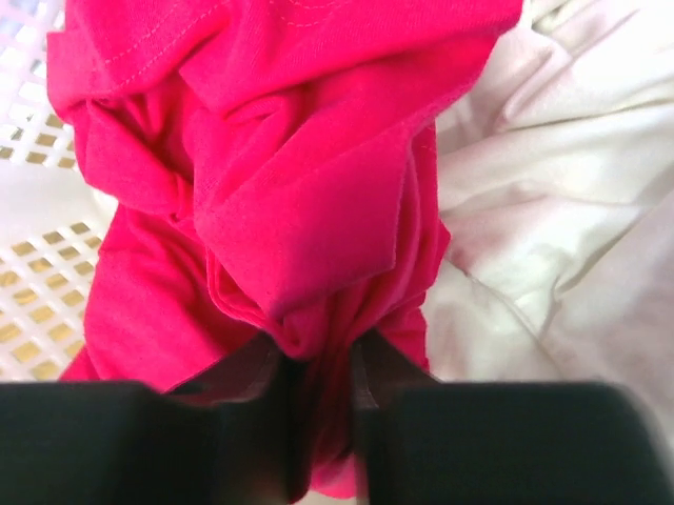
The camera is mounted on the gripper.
Which one is less deep in the scene, the crumpled crimson-red t-shirt at (275,179) or the cream-white t-shirt at (548,210)? Use a full sentence.
Between the crumpled crimson-red t-shirt at (275,179) and the cream-white t-shirt at (548,210), the one closer to the camera is the crumpled crimson-red t-shirt.
Next, the distance between the spot at pixel (250,377) and the cream-white t-shirt at (548,210). Use centimeters. Use a full sentence.
distance from the spot at pixel (250,377) to the cream-white t-shirt at (548,210) is roughly 10.1 centimeters
Compare the depth of the spot at pixel (275,254) and the spot at pixel (506,302). Which is farther? Use a full sentence.
When the spot at pixel (275,254) and the spot at pixel (506,302) are compared by camera distance, the farther is the spot at pixel (506,302).
Depth estimate for the spot at pixel (421,376), please. Use centimeters. Use a full sentence.
Relative to the camera, the spot at pixel (421,376) sits at a depth of 8.0 centimeters.
